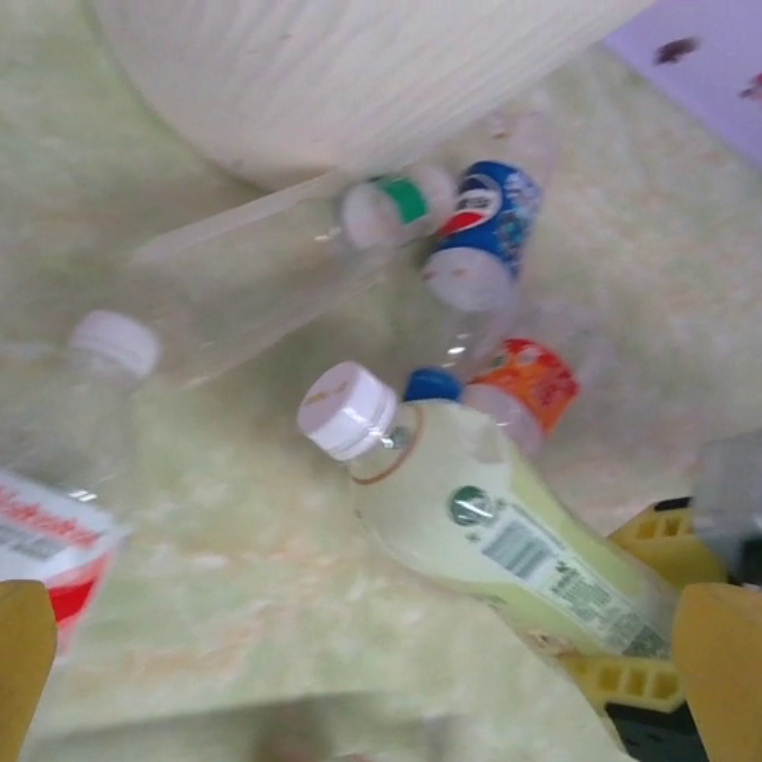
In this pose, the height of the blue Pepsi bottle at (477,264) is 5.8 cm.
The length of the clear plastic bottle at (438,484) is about 15.1 cm.
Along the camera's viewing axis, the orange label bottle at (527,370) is 35.5 cm out.
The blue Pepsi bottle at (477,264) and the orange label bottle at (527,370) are 6.8 cm apart.
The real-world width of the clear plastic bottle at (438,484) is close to 5.1 cm.
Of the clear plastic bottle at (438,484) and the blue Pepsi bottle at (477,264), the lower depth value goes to the clear plastic bottle.
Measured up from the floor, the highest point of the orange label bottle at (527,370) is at 6.1 cm.
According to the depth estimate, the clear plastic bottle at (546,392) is 35.3 cm from the camera.
